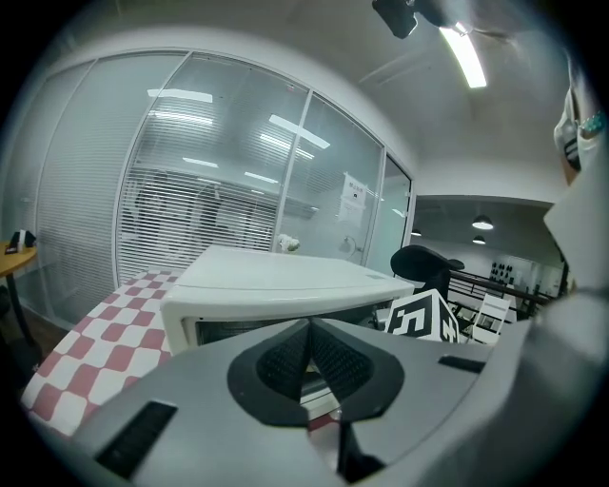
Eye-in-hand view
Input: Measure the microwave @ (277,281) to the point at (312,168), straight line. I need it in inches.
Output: 42.3 inches
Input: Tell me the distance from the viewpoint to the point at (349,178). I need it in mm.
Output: 1237 millimeters
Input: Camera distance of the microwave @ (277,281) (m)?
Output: 0.185 meters
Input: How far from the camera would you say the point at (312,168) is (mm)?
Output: 1042 millimeters
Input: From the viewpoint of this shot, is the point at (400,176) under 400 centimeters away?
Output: Yes
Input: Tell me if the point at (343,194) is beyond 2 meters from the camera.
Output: No
